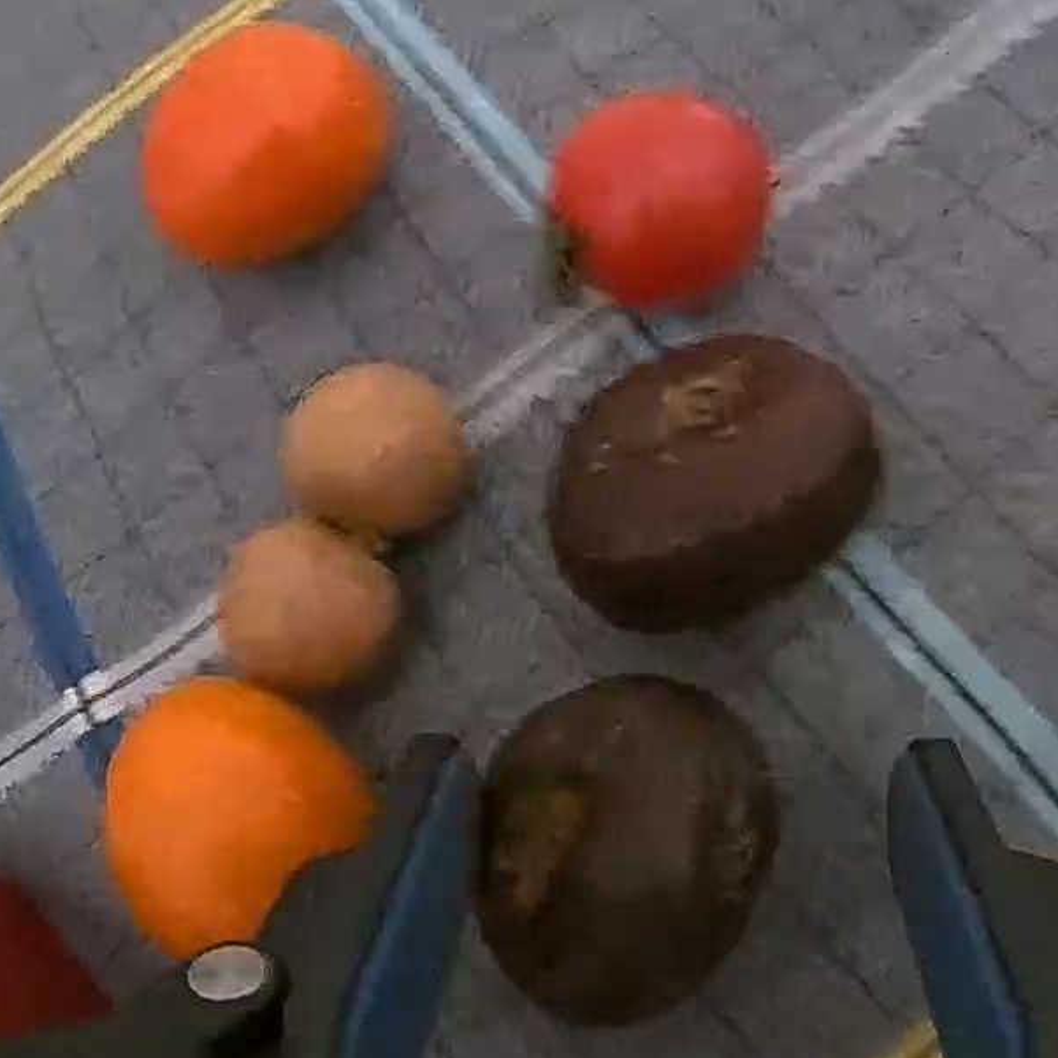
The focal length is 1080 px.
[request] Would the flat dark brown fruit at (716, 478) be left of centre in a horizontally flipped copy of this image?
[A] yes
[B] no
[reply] [A] yes
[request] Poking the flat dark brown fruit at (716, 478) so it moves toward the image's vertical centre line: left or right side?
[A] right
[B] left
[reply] [A] right
